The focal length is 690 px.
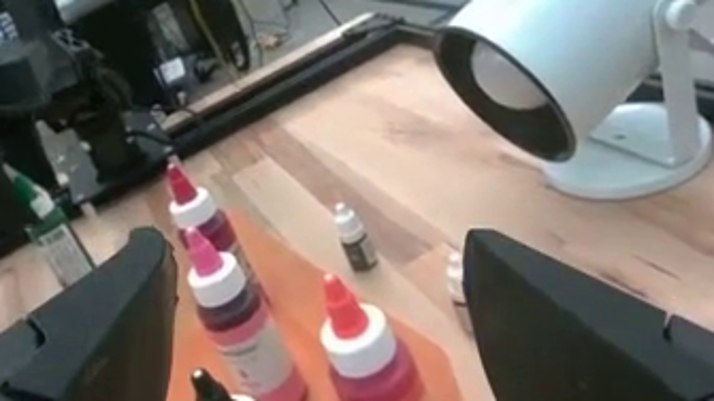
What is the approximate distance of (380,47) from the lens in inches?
33.06

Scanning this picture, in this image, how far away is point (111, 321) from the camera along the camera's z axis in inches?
2.85

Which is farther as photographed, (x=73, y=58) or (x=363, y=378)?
(x=73, y=58)

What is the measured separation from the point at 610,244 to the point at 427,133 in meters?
0.227

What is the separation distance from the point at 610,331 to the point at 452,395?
0.761 ft

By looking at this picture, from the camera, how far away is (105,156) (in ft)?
2.444

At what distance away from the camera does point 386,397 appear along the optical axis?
0.935 ft

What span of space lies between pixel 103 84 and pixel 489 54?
0.444 metres

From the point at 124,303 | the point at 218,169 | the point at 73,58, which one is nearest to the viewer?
the point at 124,303

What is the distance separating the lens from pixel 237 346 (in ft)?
1.200

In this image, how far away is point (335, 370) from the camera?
287 mm

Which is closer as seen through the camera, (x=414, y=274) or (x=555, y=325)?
(x=555, y=325)

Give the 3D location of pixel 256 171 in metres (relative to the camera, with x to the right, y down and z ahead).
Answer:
(-0.101, -0.029, 0.680)

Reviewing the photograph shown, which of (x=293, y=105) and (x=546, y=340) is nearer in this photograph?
(x=546, y=340)

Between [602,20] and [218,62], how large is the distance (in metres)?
1.691

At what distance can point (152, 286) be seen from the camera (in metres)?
0.085

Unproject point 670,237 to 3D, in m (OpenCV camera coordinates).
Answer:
(0.172, 0.019, 0.417)

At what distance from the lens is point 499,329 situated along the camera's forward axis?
0.099 m

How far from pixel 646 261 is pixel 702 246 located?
0.029m

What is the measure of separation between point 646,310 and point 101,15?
1274 mm

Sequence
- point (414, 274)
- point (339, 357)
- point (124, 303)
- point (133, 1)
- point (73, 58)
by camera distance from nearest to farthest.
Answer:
point (124, 303) → point (339, 357) → point (414, 274) → point (73, 58) → point (133, 1)

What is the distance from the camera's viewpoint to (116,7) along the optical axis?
1.208 metres

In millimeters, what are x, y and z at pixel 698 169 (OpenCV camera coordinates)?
(206, -20, 455)
